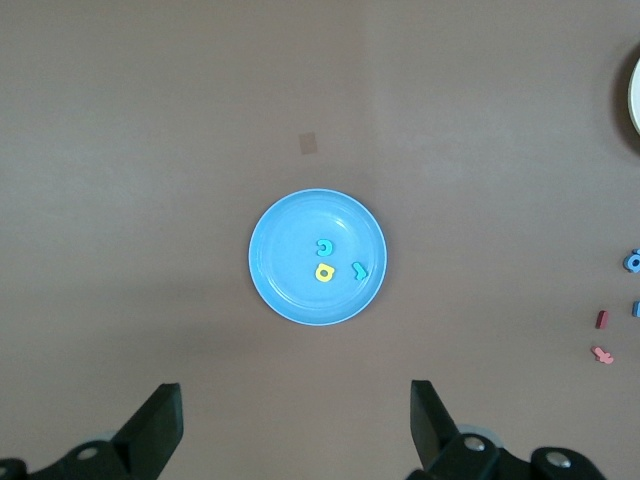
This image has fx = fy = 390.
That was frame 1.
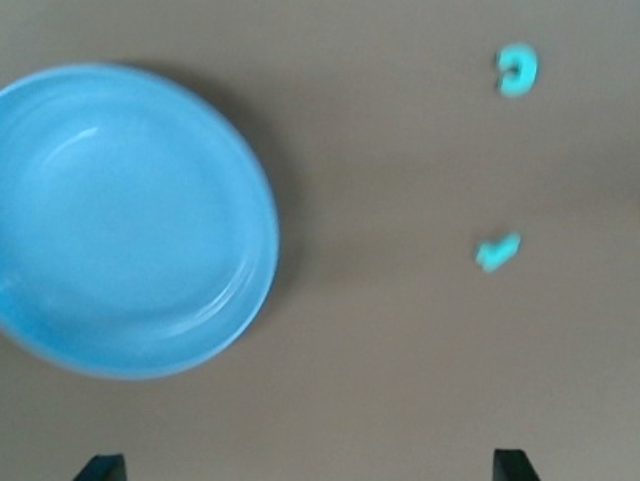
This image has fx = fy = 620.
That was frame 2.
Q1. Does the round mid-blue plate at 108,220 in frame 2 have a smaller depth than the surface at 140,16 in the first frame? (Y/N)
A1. Y

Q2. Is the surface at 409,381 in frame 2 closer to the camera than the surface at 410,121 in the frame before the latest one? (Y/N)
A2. Y

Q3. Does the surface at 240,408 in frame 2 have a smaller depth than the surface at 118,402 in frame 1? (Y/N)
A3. Y

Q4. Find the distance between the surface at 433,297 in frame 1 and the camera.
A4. 585 millimeters

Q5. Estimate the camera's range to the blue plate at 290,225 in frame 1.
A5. 570 millimeters

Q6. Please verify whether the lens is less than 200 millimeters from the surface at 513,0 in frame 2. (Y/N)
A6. N

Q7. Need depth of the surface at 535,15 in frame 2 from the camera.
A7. 346 millimeters

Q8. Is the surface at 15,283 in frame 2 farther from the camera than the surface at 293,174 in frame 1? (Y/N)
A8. N

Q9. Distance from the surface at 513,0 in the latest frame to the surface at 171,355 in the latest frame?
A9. 305 millimeters

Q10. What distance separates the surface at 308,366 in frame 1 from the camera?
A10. 595 millimeters

